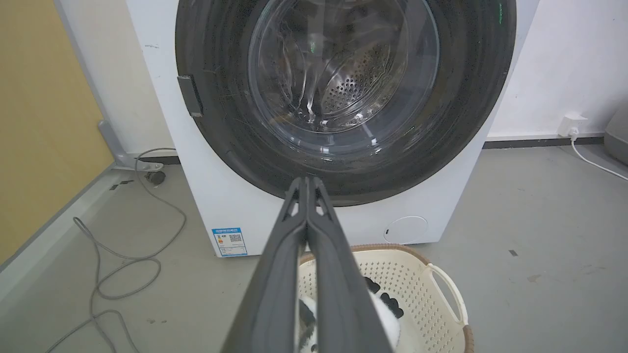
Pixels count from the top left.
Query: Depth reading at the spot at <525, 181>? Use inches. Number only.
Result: 36.6
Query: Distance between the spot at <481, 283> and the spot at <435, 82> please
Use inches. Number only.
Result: 21.1
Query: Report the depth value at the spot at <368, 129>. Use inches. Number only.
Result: 19.1
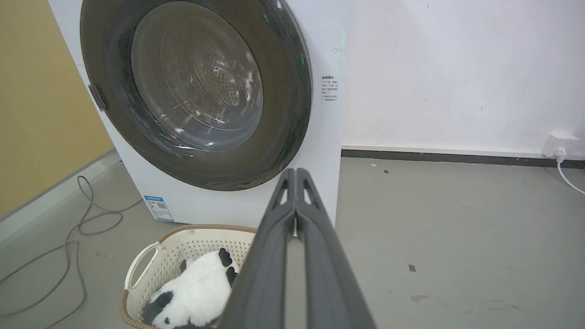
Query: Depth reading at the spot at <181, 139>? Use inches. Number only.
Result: 22.2
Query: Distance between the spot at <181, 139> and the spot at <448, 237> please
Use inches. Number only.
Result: 32.7
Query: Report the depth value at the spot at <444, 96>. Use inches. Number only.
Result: 34.2
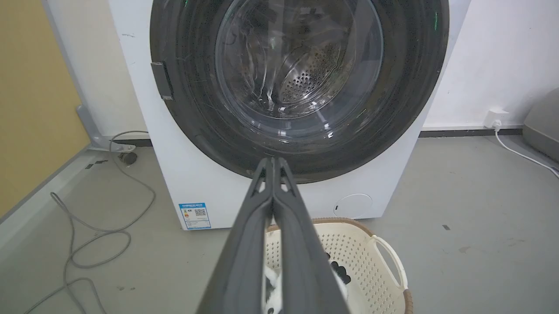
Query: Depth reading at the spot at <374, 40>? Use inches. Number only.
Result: 15.3
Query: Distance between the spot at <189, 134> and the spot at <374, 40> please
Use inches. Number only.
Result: 15.6
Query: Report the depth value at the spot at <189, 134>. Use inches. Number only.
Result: 16.6
